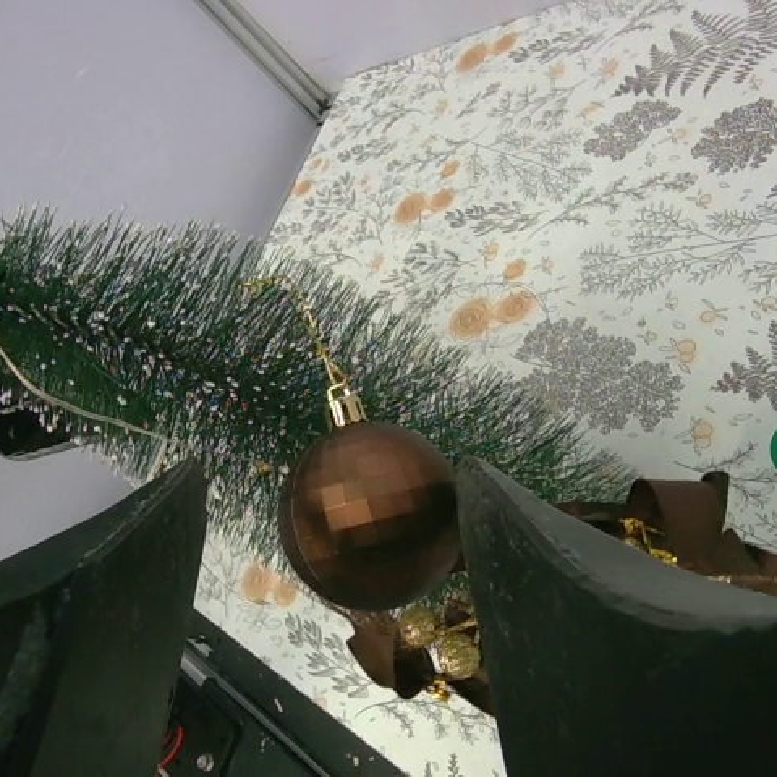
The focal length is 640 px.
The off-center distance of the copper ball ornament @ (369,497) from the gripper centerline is 1.0 centimeters to the right.
